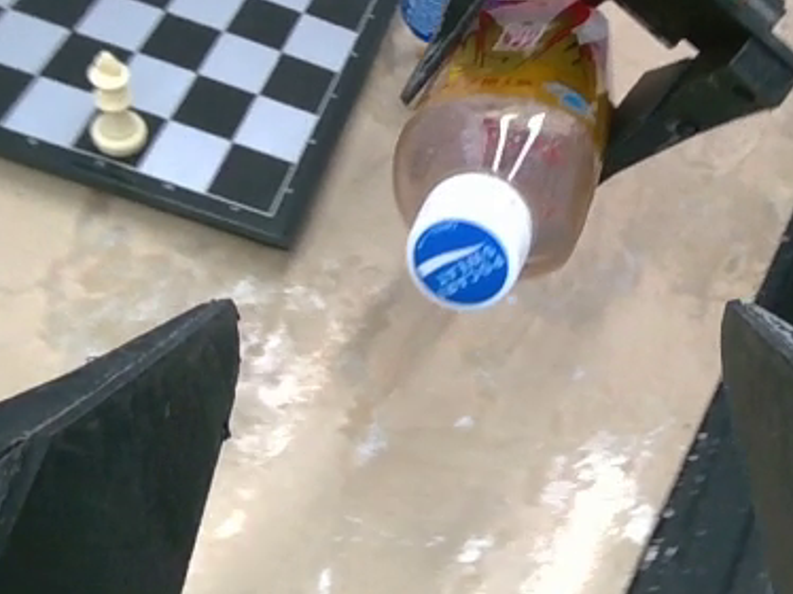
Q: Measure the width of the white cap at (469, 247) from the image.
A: 3.0 centimetres
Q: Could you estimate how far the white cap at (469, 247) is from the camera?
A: 20.7 centimetres
